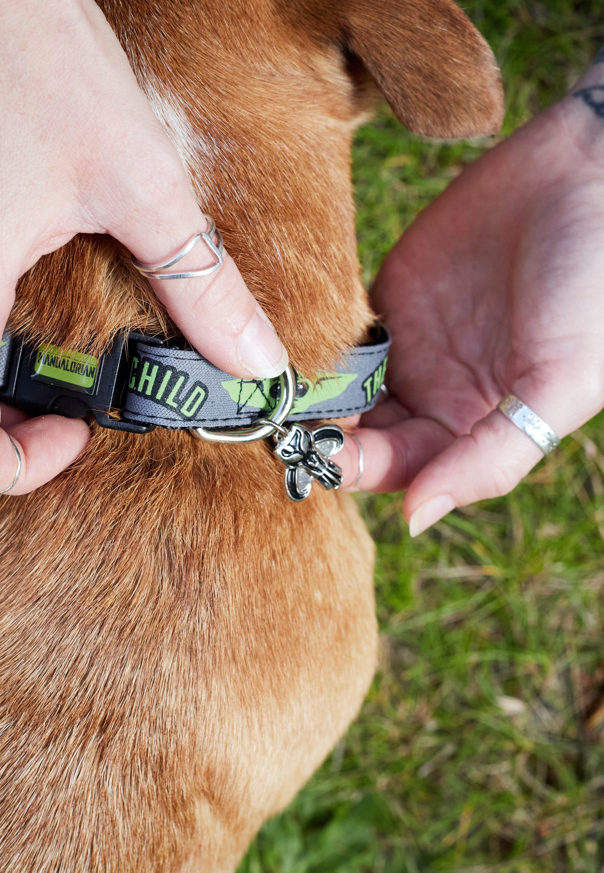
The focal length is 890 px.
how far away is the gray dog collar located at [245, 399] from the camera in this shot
Somewhere near 8.8 inches.
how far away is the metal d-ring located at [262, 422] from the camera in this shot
Somewhere near 8.9 inches.
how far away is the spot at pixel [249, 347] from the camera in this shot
Somewhere near 8.2 inches.
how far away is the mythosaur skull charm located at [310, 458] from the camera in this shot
Somewhere near 9.3 inches.
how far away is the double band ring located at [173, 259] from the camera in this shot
Somewhere near 7.7 inches.
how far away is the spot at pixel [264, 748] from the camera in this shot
Somewhere near 9.3 inches.
